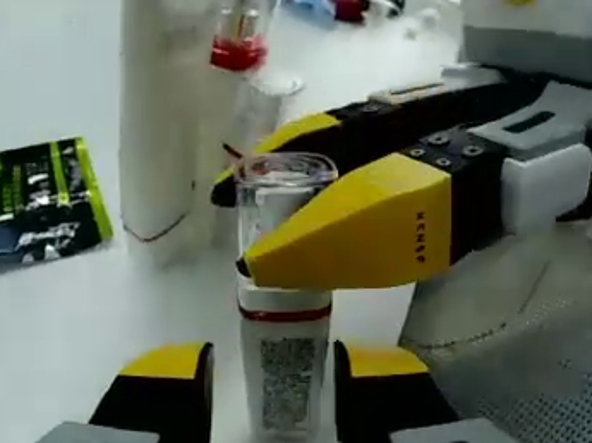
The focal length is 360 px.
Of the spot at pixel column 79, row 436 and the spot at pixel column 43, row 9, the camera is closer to the spot at pixel column 79, row 436.
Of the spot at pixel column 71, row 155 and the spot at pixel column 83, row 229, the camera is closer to the spot at pixel column 83, row 229.
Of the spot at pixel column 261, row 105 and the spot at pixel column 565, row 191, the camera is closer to the spot at pixel column 565, row 191.
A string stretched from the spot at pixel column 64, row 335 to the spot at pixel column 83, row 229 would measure 7.6 cm.
